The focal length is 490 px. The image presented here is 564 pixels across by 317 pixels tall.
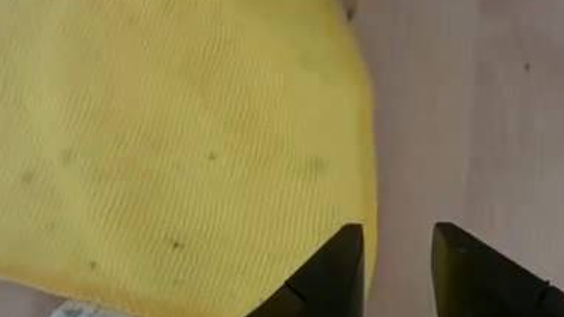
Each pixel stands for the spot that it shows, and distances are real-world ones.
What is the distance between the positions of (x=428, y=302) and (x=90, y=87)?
0.138 m

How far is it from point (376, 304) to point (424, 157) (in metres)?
0.054

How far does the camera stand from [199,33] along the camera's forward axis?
17.9 cm

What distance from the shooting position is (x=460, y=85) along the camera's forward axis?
0.572 ft

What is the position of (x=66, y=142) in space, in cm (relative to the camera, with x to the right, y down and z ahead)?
(-7.2, -0.5, 17.4)

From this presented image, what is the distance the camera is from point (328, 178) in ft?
0.550

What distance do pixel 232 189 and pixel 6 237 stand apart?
0.244 ft

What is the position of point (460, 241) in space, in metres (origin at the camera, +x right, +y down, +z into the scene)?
(0.034, 0.016, 0.088)

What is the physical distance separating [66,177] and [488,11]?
0.538 feet

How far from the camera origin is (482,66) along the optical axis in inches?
6.90

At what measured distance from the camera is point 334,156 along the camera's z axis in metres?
0.169

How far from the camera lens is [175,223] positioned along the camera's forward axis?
0.167m

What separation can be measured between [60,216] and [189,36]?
0.075 m

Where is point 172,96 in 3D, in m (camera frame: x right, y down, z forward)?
(-0.037, -0.022, 0.176)

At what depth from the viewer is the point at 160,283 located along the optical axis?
0.164m

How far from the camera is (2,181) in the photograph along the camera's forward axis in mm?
173

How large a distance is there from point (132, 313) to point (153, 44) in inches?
3.63

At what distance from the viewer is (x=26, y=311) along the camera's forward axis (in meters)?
0.166
